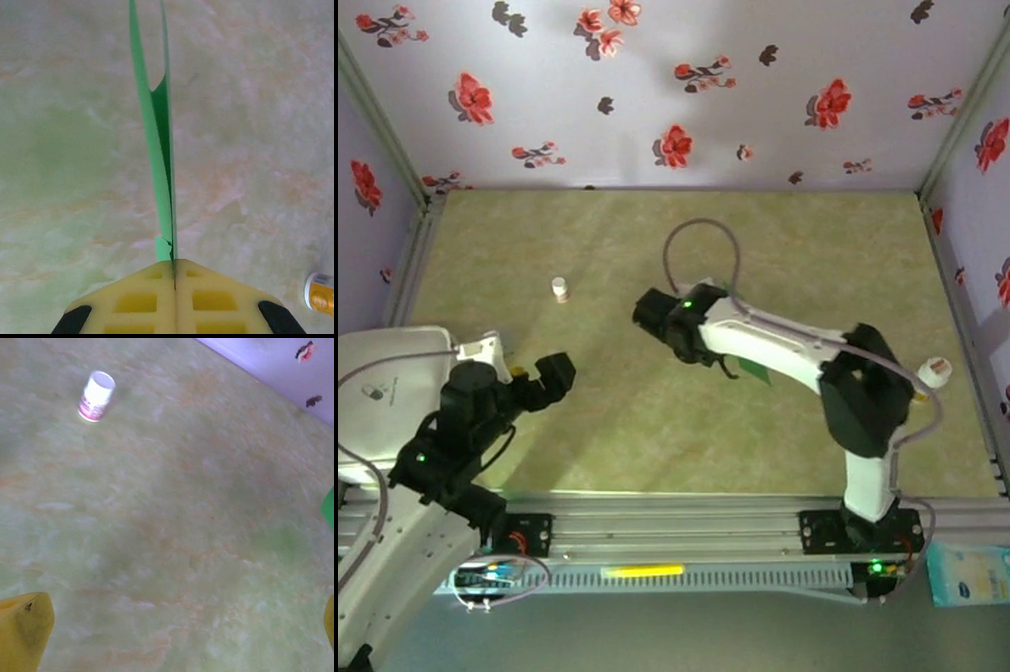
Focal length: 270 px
Prompt: What lateral and vertical jog brings the TCP onto the line toward the small white bottle near (96, 397)? No need to be exact. Reply in plain English.
Response: Aiming the tool tip at the small white bottle near (96, 397) without moving forward requires 10 cm to the left and 3 cm up.

Prompt: Distance the end effector must still advance to draw even with the small white bottle near (96, 397)? No need to be exact. Reply in plain English.
Response: The approach-axis offset between the TCP and the small white bottle near (96, 397) is 24 cm.

